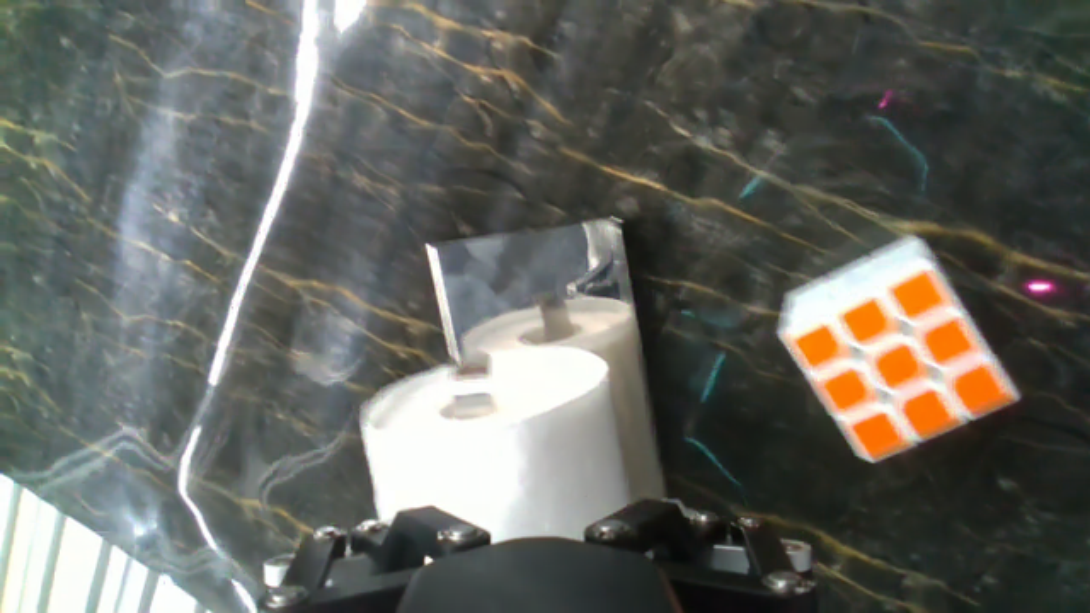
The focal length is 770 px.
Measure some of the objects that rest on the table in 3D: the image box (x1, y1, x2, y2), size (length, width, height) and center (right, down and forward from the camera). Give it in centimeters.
- orange and white puzzle cube: [778, 237, 1018, 461]; [6.2, 5.6, 5.5]; [13.2, 1.2, 29.6] cm

